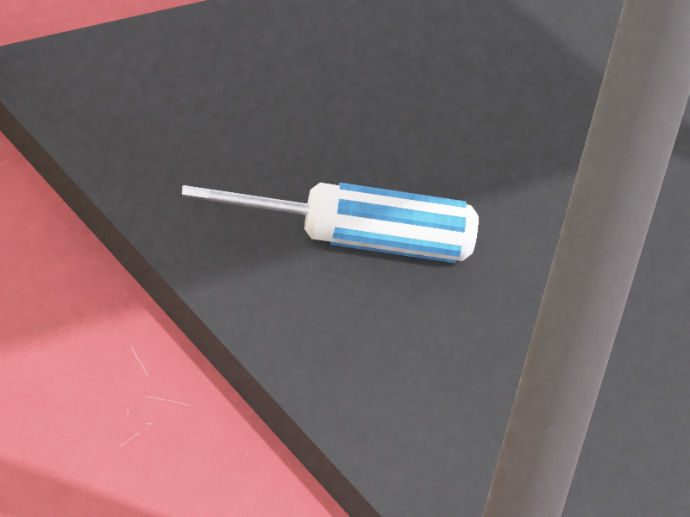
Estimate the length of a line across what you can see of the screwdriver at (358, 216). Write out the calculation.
Real size ≈ 10.8 cm
Endpoints: (182, 190), (476, 234)
Apparent size = sqrt((476 - 182)^2 + (234 - 190)^2) = 297 px
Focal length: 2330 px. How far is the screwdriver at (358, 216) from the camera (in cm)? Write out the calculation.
Depth = focal length * real size / apparent size = 2330 * 10.8 / 297 = 84.7 cm
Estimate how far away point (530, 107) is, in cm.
95.0
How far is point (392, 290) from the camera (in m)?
0.838
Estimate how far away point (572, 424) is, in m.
0.646
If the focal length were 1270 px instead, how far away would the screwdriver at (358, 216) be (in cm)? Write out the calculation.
Depth = focal length * real size / apparent size = 1270 * 10.8 / 297 = 46.2 cm
